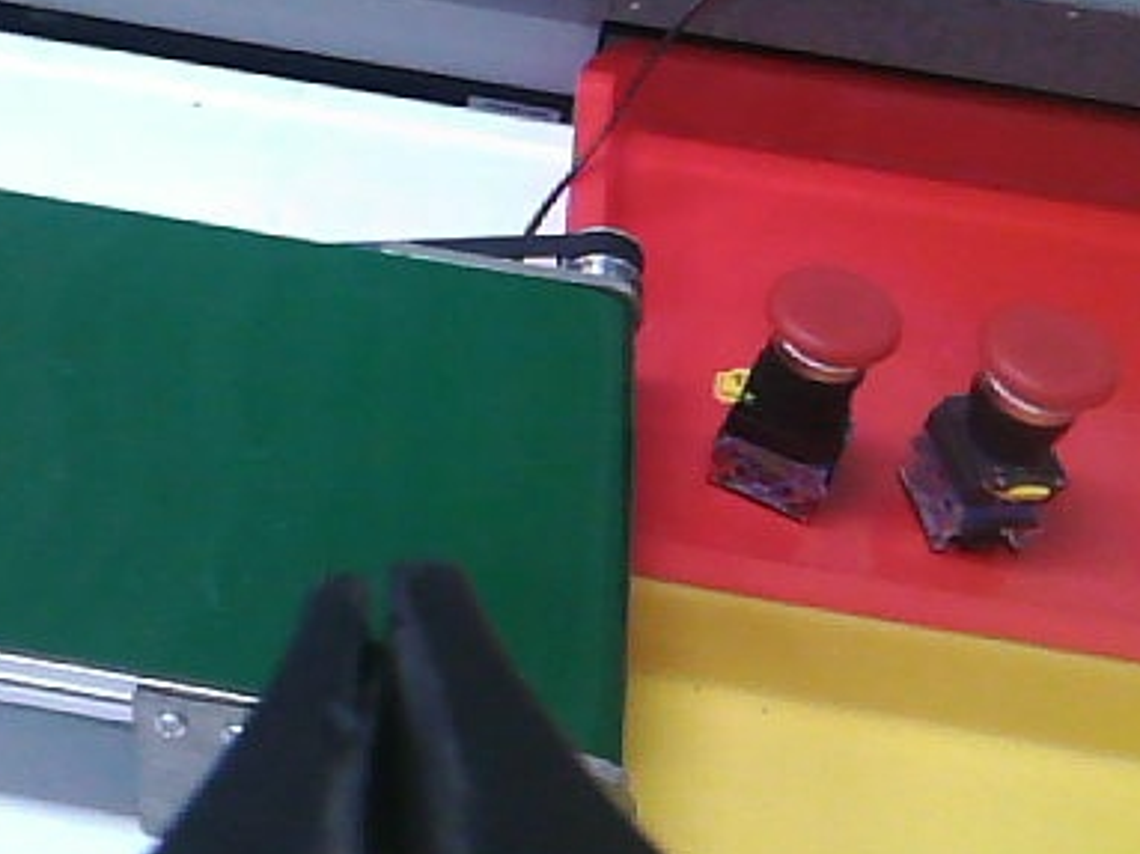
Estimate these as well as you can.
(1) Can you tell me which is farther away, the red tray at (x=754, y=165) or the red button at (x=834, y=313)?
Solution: That would be the red tray.
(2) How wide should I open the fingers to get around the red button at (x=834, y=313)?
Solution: Best guess: 0.036 metres.
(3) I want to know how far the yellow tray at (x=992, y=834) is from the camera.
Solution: The depth is 0.391 metres.
